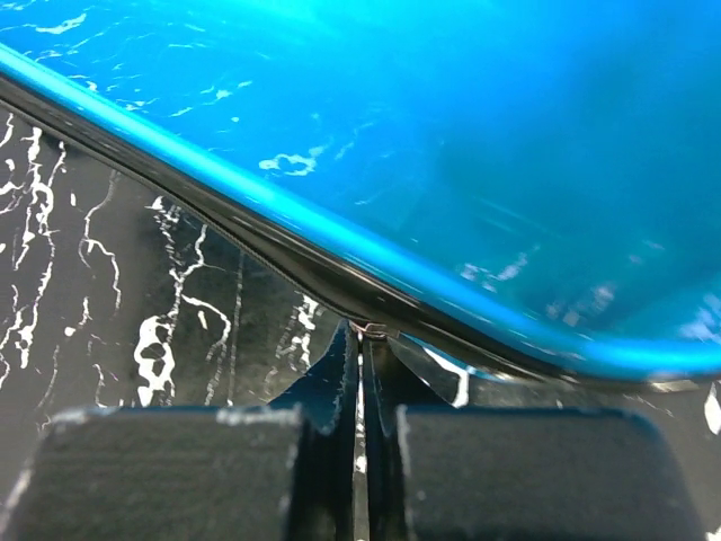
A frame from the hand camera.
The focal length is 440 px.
Q: From the camera's viewpoint, is the spot at pixel [306, 326] closer in than the spot at pixel [23, 224]? Answer in JSON.
A: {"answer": true}
Q: What distance separates the spot at pixel [170, 205] from the spot at pixel [433, 451]? I need it in centimetres. Answer in JSON.
A: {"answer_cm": 29.9}
Q: Between the spot at pixel [306, 326] and the spot at pixel [39, 343], how far is it? I need it in centimetres. Answer in JSON.
A: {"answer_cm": 17.5}
Q: What is the depth value of the spot at pixel [170, 205]? I need it in centimetres. Answer in JSON.
A: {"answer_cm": 29.3}
